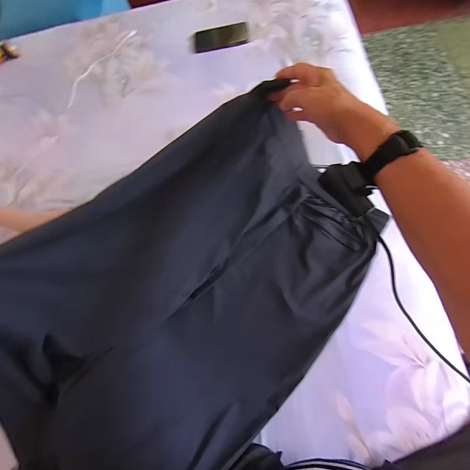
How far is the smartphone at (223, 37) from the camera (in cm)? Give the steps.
Edge pixels: (192, 44), (248, 32)
Actual span across the line of sight ~ 16.1 cm
Span in the image = sqrt((248 - 192)**2 + (44 - 32)**2) = 57 px
Focal length ~ 250 px
Depth = focal length * actual span / span in the image = 250 * 16.1 / 57 = 70.6 cm
